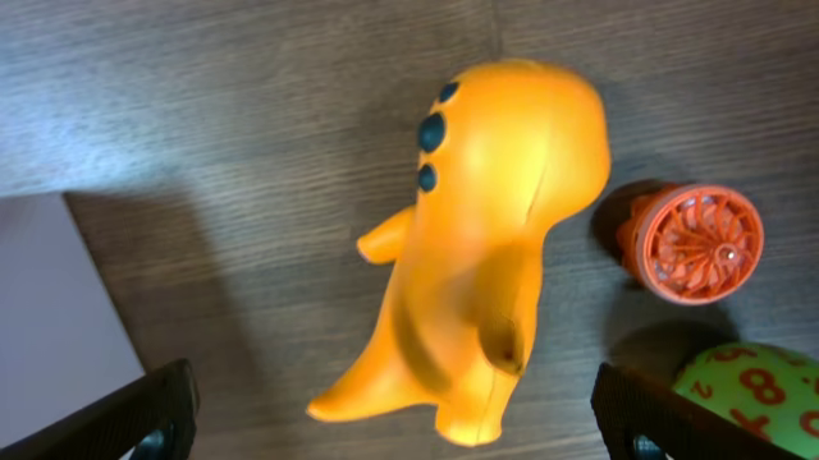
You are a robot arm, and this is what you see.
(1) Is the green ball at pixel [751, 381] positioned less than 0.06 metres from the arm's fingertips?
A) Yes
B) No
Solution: B) No
